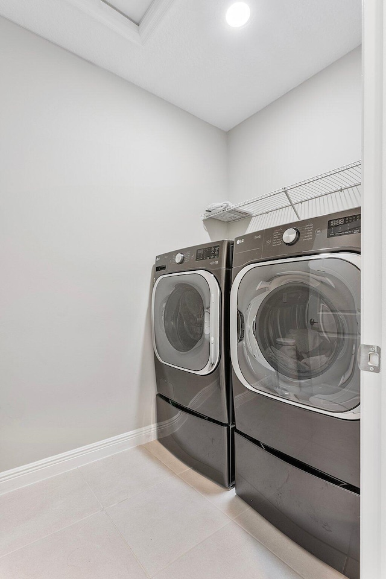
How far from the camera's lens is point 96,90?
1.93m

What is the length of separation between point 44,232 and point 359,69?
2.08 meters

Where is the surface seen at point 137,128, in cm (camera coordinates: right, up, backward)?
(-39, 113, -212)

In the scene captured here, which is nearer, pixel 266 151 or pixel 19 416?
pixel 19 416

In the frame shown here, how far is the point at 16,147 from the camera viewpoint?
163cm

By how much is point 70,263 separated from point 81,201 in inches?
15.5

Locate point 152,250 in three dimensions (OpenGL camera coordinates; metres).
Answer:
(-0.29, 0.28, -2.16)

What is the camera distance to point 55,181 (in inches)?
69.2

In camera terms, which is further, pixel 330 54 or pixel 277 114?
pixel 277 114

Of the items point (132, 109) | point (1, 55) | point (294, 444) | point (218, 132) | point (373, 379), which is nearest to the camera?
point (373, 379)

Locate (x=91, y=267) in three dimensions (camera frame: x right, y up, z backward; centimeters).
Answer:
(-63, 14, -188)

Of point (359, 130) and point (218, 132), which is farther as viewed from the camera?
point (218, 132)

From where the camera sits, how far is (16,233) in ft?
5.32

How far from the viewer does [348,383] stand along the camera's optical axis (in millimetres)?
1047

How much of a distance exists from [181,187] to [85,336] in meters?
1.32

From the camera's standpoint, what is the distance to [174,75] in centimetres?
203

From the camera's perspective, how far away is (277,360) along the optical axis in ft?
4.21

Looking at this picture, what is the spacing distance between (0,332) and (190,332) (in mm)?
1003

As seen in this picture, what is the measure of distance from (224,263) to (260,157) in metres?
1.25

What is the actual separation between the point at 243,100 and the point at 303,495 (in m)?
2.50

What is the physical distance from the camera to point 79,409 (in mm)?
1813

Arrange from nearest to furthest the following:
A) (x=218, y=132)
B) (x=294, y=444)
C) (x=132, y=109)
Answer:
(x=294, y=444)
(x=132, y=109)
(x=218, y=132)

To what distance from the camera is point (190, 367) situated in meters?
1.72
